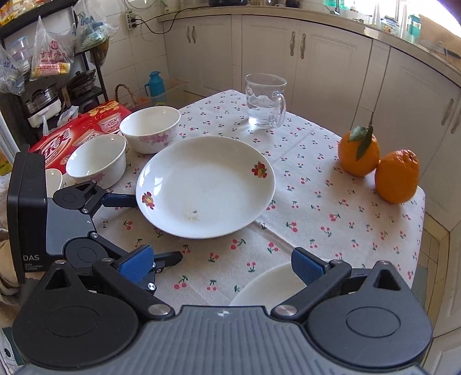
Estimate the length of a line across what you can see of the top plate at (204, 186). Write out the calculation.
True size ≈ 18.0 cm
Edge pixels: (137, 201), (273, 173)
Apparent size = √((273 - 137)² + (201 - 173)²) = 139 px
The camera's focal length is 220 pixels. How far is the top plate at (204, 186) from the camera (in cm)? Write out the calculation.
Distance from the camera = focal length × true size / apparent size = 220 × 18.0 / 139 = 28.5 cm
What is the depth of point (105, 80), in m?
1.326
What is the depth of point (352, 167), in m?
0.304
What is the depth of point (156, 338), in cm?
4.3
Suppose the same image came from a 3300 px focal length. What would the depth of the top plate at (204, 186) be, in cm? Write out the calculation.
Distance from the camera = focal length × true size / apparent size = 3300 × 18.0 / 139 = 427.3 cm
